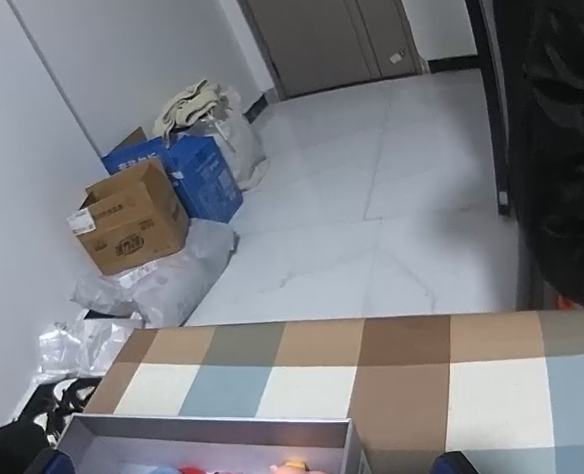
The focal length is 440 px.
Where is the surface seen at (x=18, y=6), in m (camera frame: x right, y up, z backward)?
(-0.792, 0.770, -1.030)

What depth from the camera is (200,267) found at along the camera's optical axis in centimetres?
114.0

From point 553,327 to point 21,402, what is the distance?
1144mm

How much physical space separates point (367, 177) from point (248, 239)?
438mm

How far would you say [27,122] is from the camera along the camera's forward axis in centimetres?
105.3

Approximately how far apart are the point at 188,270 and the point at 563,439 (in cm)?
101.0

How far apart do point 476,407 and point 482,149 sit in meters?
1.310

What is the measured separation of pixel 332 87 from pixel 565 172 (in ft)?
7.292

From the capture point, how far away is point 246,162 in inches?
63.66

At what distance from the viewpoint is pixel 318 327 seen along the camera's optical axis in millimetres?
326

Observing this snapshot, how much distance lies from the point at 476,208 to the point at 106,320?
3.351 ft

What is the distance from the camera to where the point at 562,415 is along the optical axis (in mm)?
198

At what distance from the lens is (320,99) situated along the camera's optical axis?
2.316 m

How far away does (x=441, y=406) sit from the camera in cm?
23.5

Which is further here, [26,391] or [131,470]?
[26,391]

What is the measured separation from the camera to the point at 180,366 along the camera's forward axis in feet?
1.102

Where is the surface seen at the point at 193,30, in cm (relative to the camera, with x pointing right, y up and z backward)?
(-44.1, 102.1, -192.6)

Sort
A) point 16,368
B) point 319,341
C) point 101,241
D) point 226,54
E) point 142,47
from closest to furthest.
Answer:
point 319,341 → point 16,368 → point 101,241 → point 142,47 → point 226,54

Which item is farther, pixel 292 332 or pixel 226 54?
pixel 226 54

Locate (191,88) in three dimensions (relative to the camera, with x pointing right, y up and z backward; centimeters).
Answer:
(-32.9, 52.1, -142.5)

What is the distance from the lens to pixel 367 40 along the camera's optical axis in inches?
86.72

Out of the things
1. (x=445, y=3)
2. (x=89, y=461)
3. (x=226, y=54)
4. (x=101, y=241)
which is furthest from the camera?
(x=226, y=54)

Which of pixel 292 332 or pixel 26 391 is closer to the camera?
pixel 292 332
